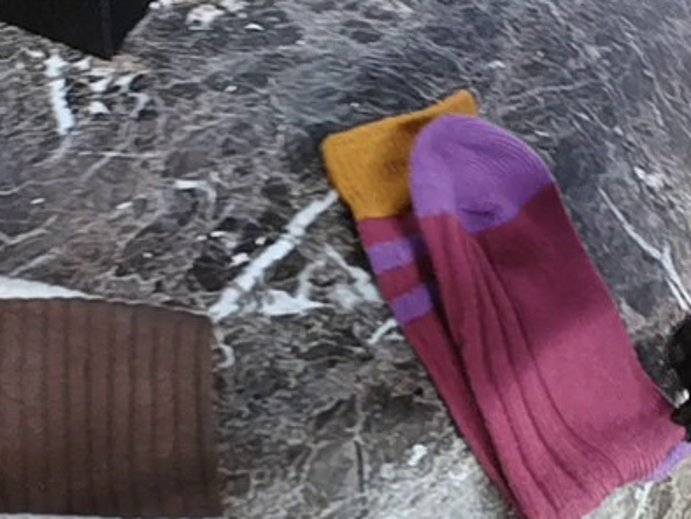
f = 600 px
The spot at 418,67 is further than the spot at 339,295 by how much? [cm] -> 4.9 cm
Report the point-to-point distance between the spot at 439,132 and the spot at 193,318. [cm] -> 11.4 cm
Of the spot at 616,276 and the spot at 435,323, which has the smaller depth? -> the spot at 435,323
So how far away from us is the spot at 193,318 in this picture? [cm] -> 17.7 cm
Quick one: depth of the spot at 381,107? [cm] -> 24.2 cm
How far away does the spot at 439,132 sit from the point where this was shot? [cm] -> 22.3 cm
